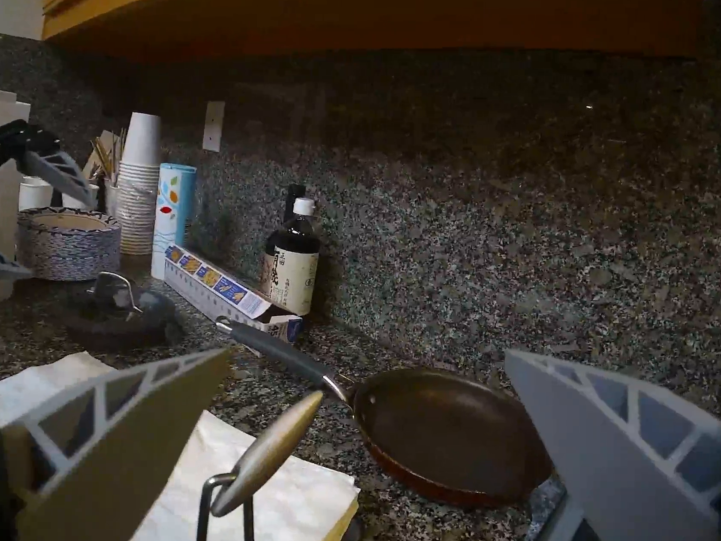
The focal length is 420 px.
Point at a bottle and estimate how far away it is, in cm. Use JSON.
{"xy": [295, 240], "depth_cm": 62.1}
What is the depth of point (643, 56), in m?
0.42
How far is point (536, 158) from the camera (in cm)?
50.2
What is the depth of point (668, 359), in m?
0.42
